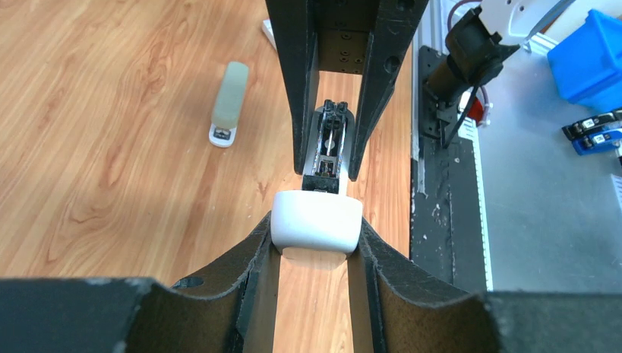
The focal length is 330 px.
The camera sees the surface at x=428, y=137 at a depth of 517 mm.
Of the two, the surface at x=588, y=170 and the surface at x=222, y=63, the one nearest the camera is the surface at x=222, y=63.
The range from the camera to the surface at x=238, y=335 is 64 mm.
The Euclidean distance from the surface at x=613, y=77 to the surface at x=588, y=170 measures 182 mm.
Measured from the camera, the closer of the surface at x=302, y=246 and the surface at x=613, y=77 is the surface at x=302, y=246.
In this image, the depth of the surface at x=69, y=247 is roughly 307 mm.
